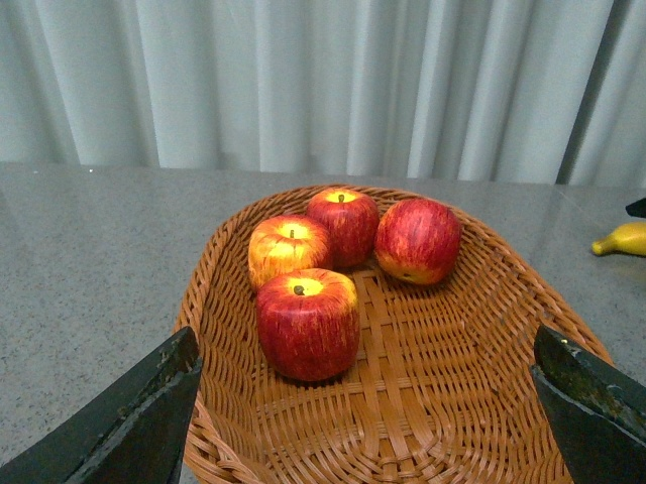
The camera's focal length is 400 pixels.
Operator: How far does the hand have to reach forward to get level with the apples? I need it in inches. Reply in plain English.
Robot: Projected onto the approach axis, the distance from the fingertips to the apples comes to 4.0 in.
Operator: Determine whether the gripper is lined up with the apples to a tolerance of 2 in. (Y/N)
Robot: N.
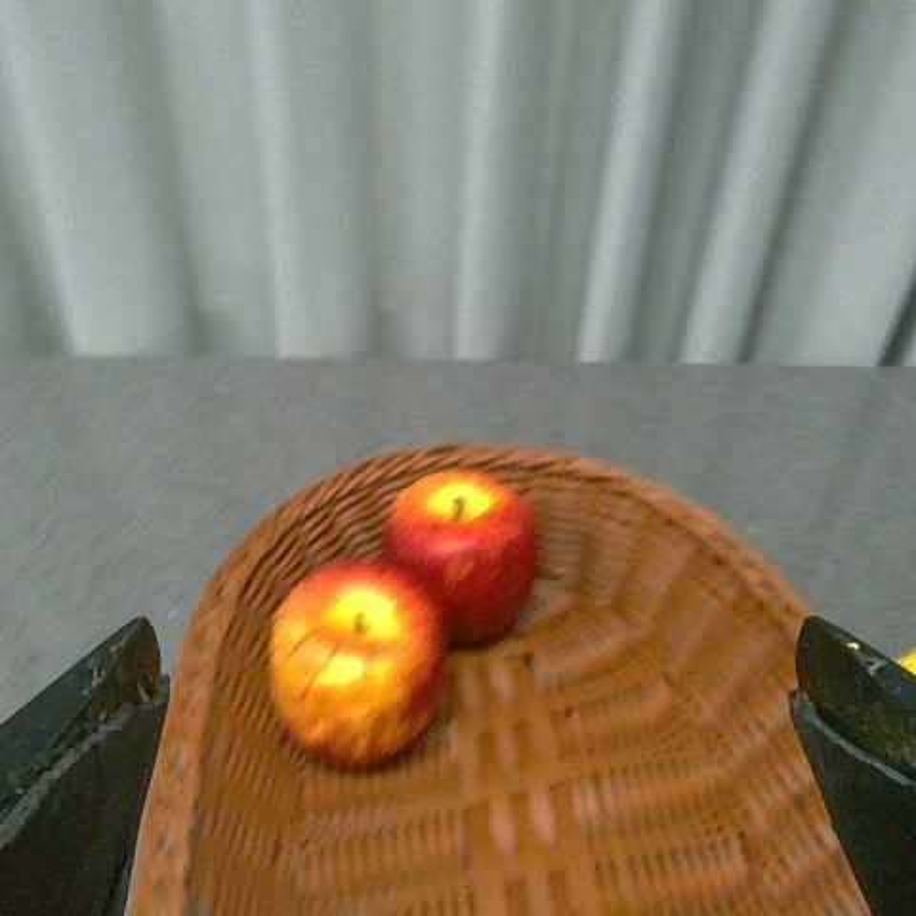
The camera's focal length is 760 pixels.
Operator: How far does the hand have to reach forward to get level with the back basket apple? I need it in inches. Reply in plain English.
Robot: Projected onto the approach axis, the distance from the fingertips to the back basket apple comes to 6.8 in.
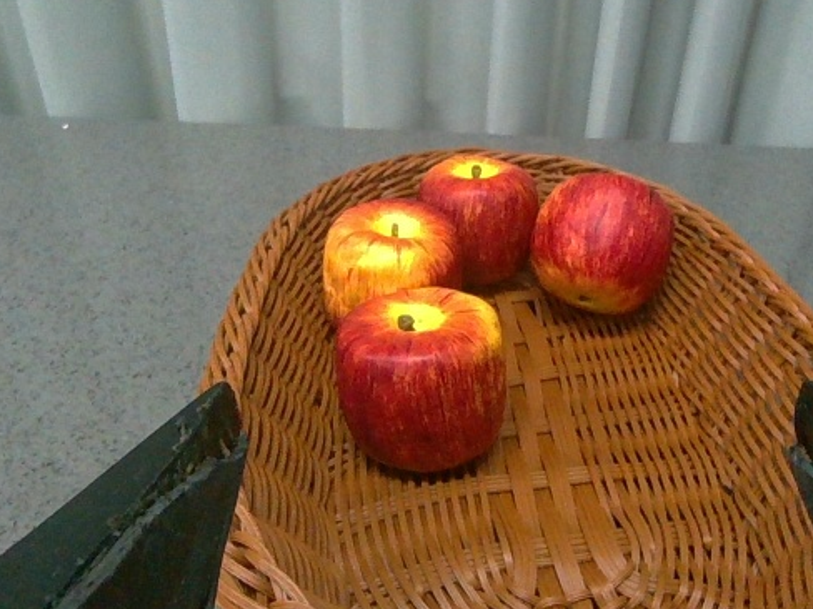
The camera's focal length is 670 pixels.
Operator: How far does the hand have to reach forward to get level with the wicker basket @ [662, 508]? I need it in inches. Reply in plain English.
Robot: Projected onto the approach axis, the distance from the fingertips to the wicker basket @ [662, 508] comes to 3.7 in.
